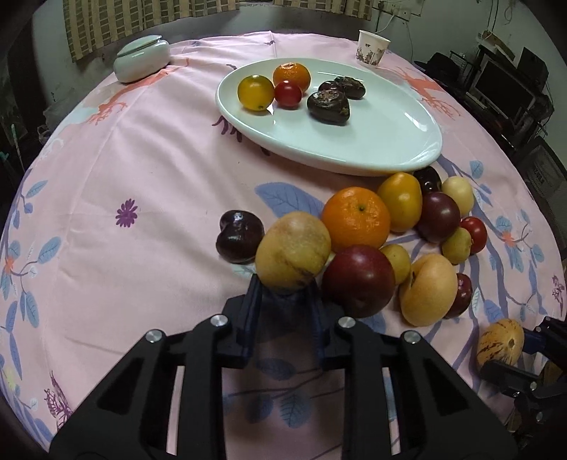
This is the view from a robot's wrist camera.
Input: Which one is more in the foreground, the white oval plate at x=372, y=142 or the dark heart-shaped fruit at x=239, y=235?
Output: the dark heart-shaped fruit
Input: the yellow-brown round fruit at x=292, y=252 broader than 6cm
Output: no
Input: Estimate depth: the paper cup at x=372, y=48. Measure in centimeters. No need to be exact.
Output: around 32cm
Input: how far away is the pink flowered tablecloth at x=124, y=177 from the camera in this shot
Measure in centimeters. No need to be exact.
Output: around 16cm
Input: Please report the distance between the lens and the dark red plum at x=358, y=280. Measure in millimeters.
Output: around 92mm
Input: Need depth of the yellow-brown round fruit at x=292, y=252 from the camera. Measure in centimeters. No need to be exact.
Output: around 9cm
